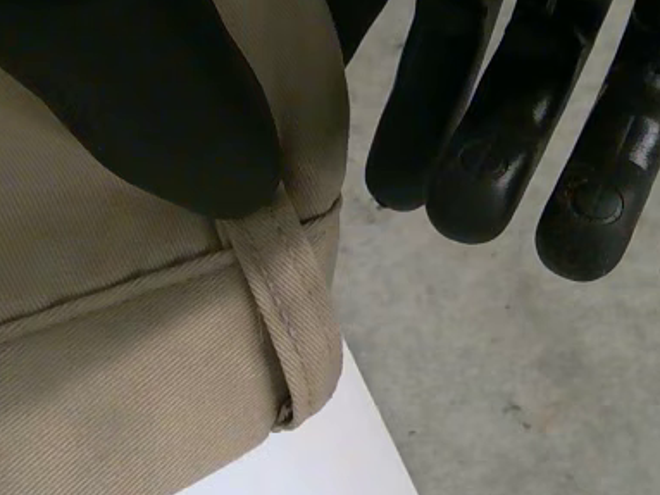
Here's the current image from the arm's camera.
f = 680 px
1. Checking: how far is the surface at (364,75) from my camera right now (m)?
Around 0.577 m.
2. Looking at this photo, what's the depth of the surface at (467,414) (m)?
Around 0.568 m.
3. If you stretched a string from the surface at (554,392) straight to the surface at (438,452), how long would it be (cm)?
Around 11.2 cm.
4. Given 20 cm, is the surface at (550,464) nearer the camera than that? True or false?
False.
